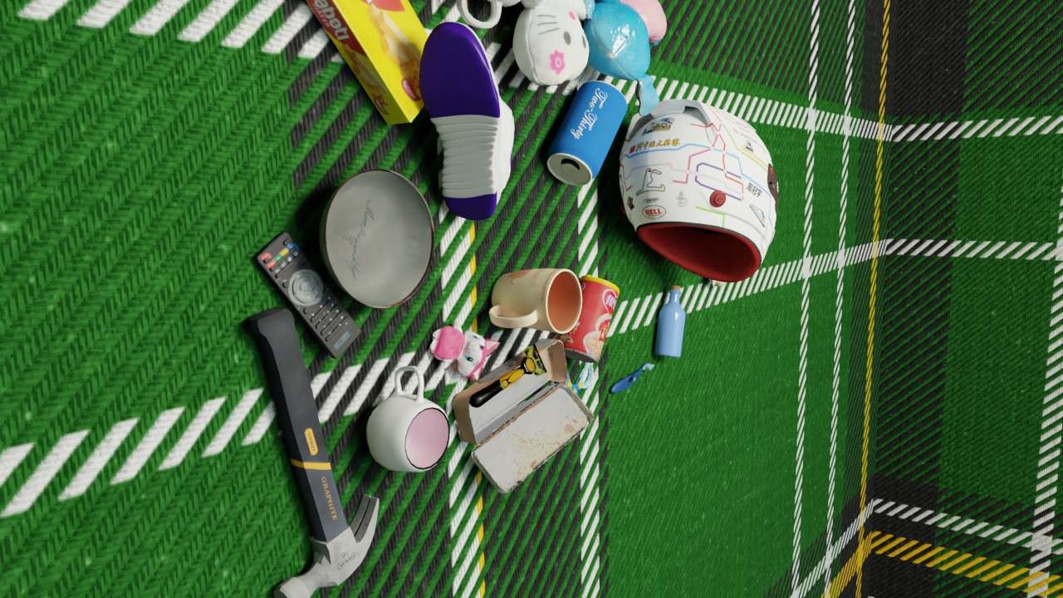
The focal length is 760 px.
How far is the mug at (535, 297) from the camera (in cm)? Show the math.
Opposite edges: (491, 300), (582, 300)
Real span parallel to the image plane ≈ 12.2 cm
Apparent span = 582 - 491 = 91 px
Distance from the camera = focal length × real span / apparent span = 760 × 12.2 / 91 = 101.9 cm
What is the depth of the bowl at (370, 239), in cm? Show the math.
Opposite edges: (377, 169), (377, 308)
Real span parallel to the image plane ≈ 15.1 cm
Apparent span = 308 - 169 = 139 px
Distance from the camera = focal length × real span / apparent span = 760 × 15.1 / 139 = 82.6 cm
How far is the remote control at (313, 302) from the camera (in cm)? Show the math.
Opposite edges: (268, 244), (350, 345)
Real span parallel to the image plane ≈ 13.6 cm
Apparent span = √((350 - 268)² + (345 - 244)²) = 130 px
Distance from the camera = focal length × real span / apparent span = 760 × 13.6 / 130 = 79.5 cm
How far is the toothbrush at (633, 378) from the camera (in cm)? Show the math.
Opposite edges: (610, 393), (654, 364)
Real span parallel to the image plane ≈ 9.1 cm
Apparent span = √((654 - 610)² + (393 - 364)²) = 53 px
Distance from the camera = focal length × real span / apparent span = 760 × 9.1 / 53 = 130.5 cm
